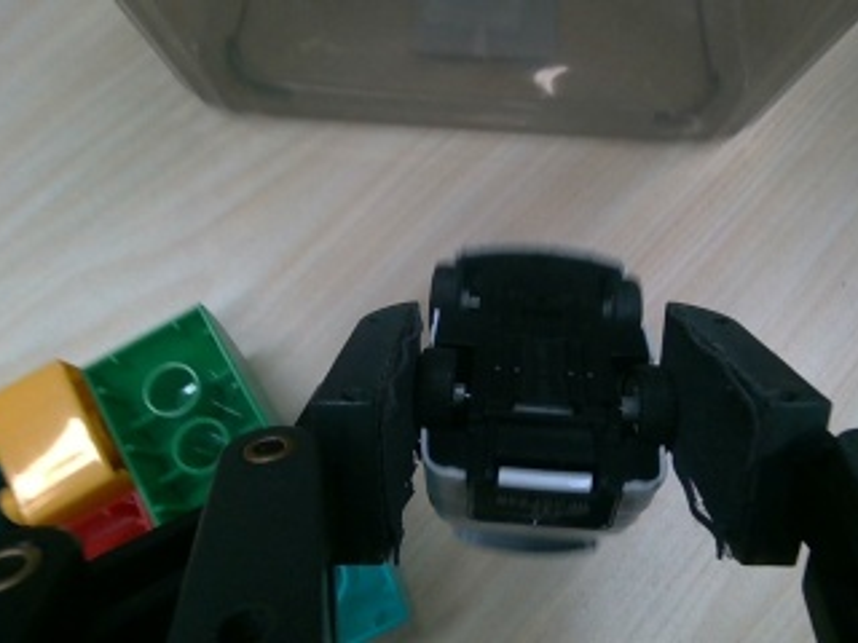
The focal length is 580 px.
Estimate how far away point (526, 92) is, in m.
0.199
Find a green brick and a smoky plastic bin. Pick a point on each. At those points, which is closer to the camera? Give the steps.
Green brick: pixel (178, 397), depth: about 14.5 cm
Smoky plastic bin: pixel (609, 68), depth: about 20.5 cm
Depths: 14.5 < 20.5
Closer: green brick
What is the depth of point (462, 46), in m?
0.204
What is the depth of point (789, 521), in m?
0.077
